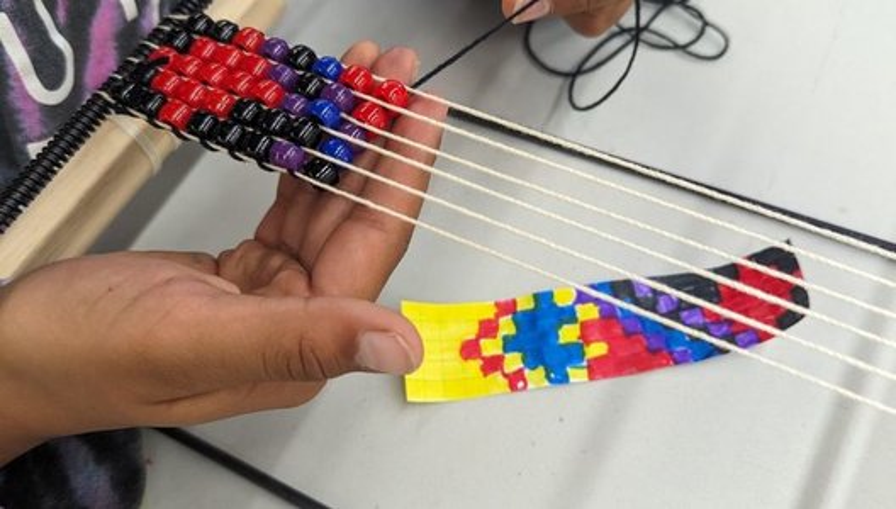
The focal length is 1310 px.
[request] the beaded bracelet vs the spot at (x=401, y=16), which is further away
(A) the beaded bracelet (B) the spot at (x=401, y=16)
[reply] B
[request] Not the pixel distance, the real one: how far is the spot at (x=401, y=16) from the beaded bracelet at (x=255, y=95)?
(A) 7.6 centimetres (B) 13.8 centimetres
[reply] B
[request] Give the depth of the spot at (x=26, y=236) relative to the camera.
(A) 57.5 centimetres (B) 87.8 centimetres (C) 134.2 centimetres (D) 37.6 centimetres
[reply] D
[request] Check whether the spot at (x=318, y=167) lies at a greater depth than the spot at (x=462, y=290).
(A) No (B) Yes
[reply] A
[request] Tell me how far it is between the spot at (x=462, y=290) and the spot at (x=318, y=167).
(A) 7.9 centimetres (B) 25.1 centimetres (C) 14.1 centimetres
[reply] A
